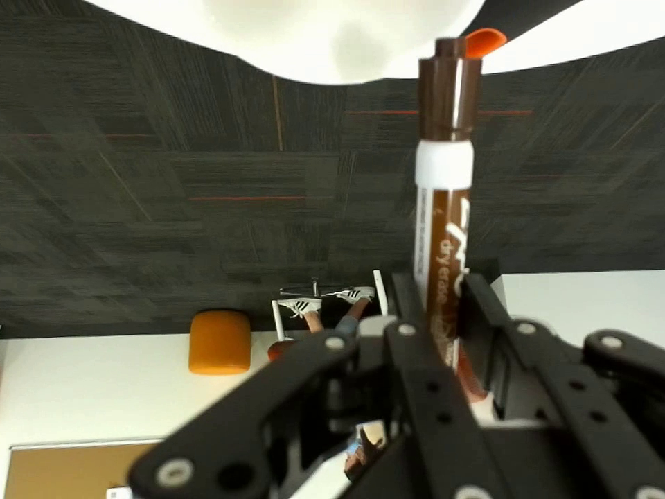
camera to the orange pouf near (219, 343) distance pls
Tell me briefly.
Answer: 13.7 ft, roughly.
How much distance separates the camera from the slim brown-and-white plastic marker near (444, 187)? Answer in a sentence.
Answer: It's roughly 0.5 ft from the lens.
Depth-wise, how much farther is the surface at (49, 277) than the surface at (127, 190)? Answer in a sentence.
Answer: The gap is 3.3 ft.
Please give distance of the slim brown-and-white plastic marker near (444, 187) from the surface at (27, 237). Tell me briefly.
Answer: approx 9.7 ft
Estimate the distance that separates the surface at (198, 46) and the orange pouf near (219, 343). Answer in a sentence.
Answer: It comes to 10.1 ft.
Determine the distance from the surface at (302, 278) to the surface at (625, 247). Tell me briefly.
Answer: 7.1 ft or so.
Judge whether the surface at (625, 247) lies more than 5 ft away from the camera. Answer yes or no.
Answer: yes
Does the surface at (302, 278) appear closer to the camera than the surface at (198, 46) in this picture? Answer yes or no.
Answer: no
